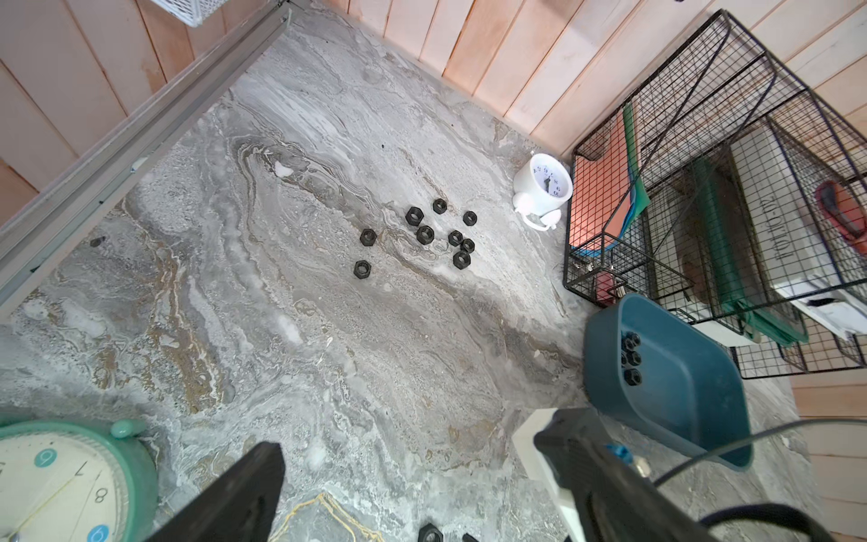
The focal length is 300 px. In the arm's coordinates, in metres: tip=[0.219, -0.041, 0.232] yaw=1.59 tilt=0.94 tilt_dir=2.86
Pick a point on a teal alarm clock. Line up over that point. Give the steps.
Teal alarm clock: pixel (76, 471)
Spot straight below the gripper: (338, 429)
Gap right in the image ≈ -0.164 m
Gap up in the image ≈ -0.020 m
Image right, in the arm's axes = (cos(yaw), sin(yaw)) = (cos(1.59), sin(1.59)) = (-0.019, 1.000)
Image up, in the arm's axes = (-sin(yaw), cos(yaw)) = (-1.000, -0.019)
Move = gap right * image right + gap up * image up = -0.164 * (-0.019, 1.000) + (-0.020) * (-1.000, -0.019) = (0.023, -0.164) m
Goal = tip + move = (0.219, -0.041) + (0.023, -0.164) = (0.242, -0.205) m
Length of the move = sqrt(0.023^2 + (-0.164)^2) = 0.166 m
Lined up already (within 0.02 m)? 0.166 >= 0.02, so no
